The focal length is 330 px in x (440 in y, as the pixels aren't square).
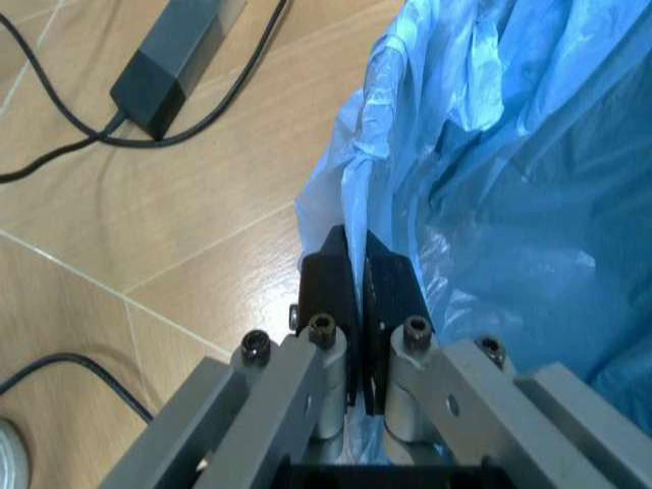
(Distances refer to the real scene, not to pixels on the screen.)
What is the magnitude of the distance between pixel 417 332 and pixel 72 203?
15.49 inches

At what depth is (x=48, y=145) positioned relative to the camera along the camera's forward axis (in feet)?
1.170

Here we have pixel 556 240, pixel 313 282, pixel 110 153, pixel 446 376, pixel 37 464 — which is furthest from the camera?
pixel 110 153

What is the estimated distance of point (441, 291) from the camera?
0.833 feet

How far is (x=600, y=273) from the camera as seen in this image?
0.218 metres

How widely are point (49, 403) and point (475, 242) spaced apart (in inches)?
15.64

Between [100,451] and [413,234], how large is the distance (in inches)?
12.50

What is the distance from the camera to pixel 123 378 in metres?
0.316

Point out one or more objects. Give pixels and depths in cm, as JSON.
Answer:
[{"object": "power adapter", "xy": [173, 60], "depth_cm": 34.9}, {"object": "crinkled blue bag", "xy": [509, 204], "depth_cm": 23.6}]

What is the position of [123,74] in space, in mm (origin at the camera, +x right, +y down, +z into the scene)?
(-210, -134, 344)

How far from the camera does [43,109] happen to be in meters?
0.364

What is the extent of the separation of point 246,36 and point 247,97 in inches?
2.41

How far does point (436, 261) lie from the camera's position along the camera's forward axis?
25.4cm

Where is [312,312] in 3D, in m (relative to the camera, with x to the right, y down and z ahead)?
(-0.003, 0.015, 0.099)

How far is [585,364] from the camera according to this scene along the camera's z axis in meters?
0.218

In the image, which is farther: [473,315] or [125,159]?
[125,159]

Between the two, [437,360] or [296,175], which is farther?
[296,175]

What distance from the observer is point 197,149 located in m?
0.362
